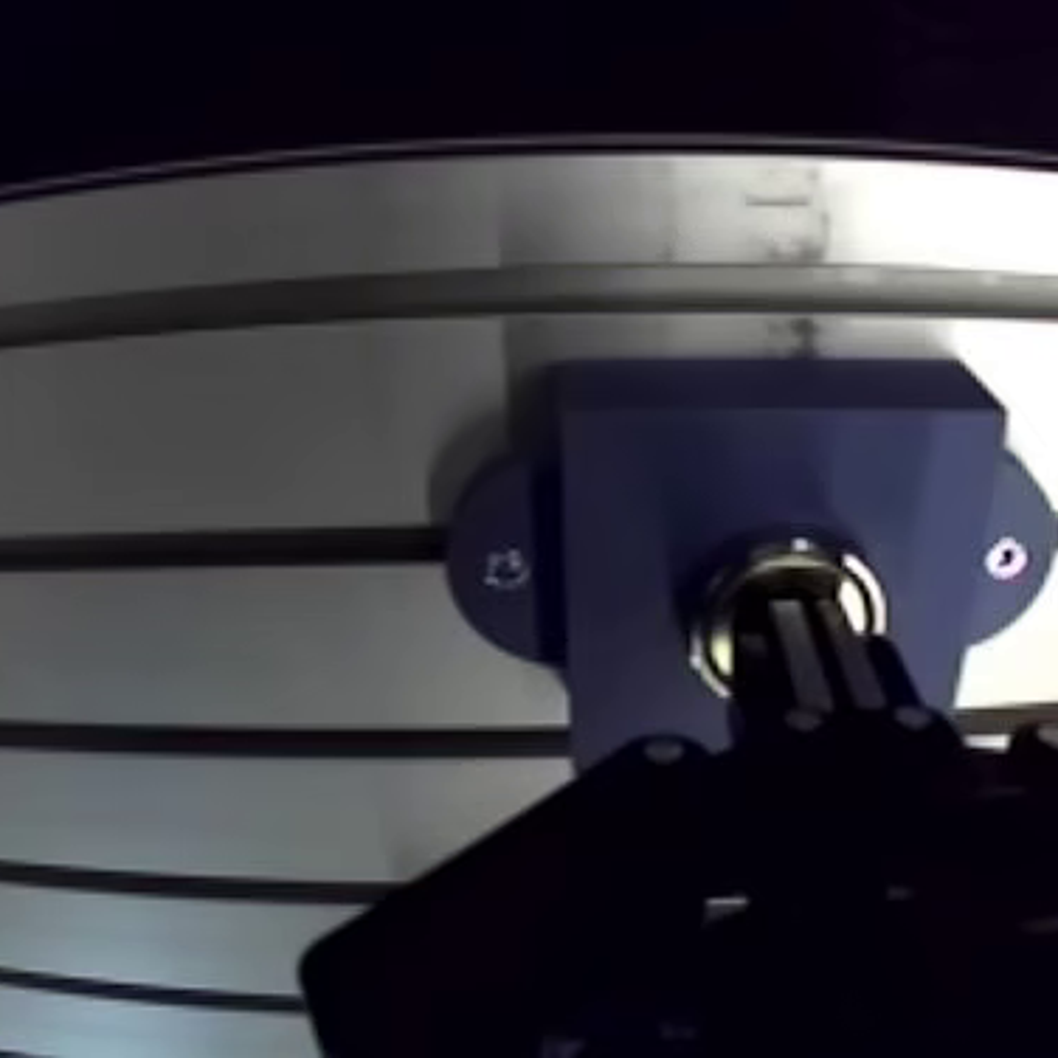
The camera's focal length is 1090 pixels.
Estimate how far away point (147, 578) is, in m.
0.210
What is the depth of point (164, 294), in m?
0.186
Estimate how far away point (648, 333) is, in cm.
18.9
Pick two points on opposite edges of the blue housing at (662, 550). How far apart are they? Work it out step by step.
Physical size ~ 11.3 cm
Edge pixels: (452, 588), (1036, 485)
Size in the image = sqrt((1036 - 452)**2 + (588 - 485)**2) = 593 px
